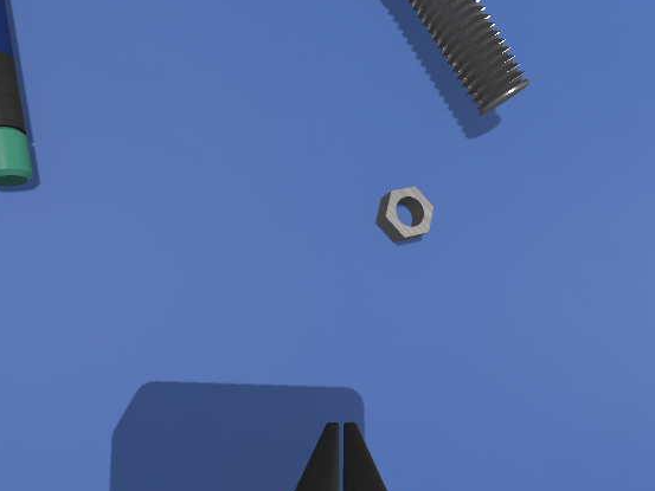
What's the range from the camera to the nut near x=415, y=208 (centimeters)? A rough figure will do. Somewhere near 14 centimetres.
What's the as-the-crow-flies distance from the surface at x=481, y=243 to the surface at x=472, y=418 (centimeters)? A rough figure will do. I get 5 centimetres.
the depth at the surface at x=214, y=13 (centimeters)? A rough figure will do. It's roughly 14 centimetres from the lens.
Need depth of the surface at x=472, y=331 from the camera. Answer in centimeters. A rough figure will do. The depth is 14 centimetres.
